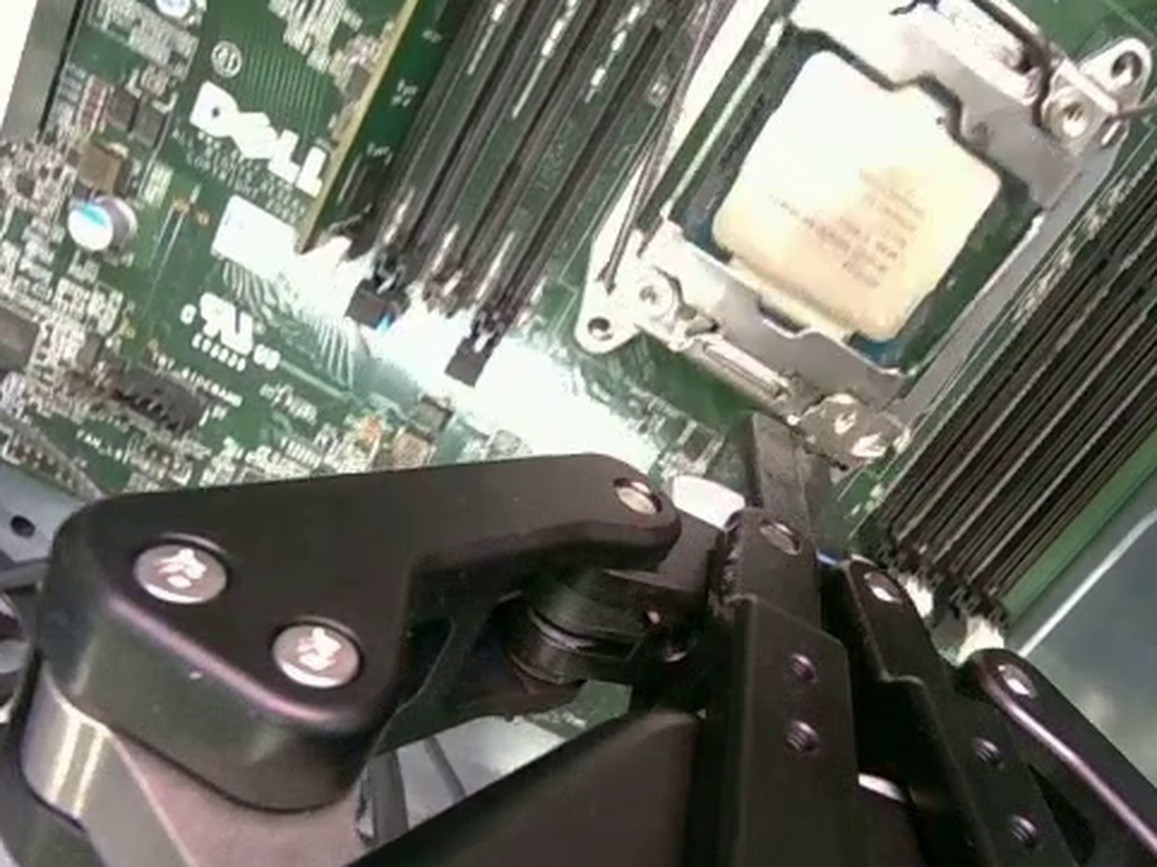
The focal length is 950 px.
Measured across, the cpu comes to 4.4cm.
